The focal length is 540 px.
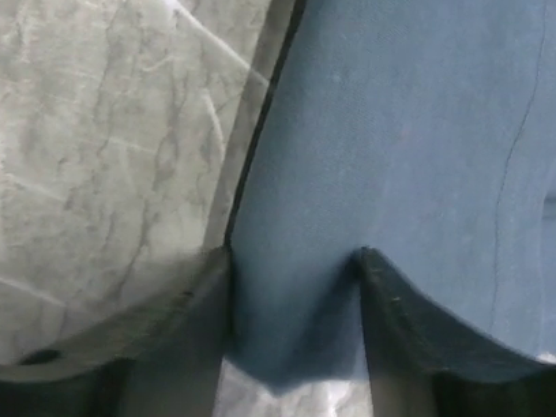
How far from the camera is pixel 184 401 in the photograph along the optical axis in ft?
0.308

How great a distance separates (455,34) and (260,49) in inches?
2.28

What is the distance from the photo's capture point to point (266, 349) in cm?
14.5

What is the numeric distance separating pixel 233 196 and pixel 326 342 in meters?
0.048

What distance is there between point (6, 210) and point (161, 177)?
36mm

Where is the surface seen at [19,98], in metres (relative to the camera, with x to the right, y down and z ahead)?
(-0.056, -0.024, 0.118)

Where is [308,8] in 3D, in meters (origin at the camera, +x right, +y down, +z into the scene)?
(0.008, -0.051, 0.135)

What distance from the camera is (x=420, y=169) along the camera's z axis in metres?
0.156

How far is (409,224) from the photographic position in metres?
0.158

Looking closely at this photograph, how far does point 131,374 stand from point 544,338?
0.194 m

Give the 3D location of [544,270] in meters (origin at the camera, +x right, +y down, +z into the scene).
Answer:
(0.102, 0.024, 0.198)

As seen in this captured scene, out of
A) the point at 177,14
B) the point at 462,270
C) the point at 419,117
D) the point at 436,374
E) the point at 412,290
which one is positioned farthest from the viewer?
the point at 462,270

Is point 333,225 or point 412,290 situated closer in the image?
point 412,290

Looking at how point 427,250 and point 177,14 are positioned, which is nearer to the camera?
point 177,14

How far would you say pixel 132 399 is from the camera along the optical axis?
69 millimetres

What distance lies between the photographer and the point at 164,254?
0.145m

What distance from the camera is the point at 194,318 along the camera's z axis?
100 mm

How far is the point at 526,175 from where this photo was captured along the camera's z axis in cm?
17.8

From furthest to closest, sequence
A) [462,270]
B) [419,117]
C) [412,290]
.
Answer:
[462,270] → [419,117] → [412,290]

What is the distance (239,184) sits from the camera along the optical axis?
149 mm

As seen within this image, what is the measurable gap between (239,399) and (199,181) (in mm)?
73

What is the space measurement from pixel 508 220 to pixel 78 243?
13.5 cm

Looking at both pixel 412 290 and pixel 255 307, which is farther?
pixel 255 307
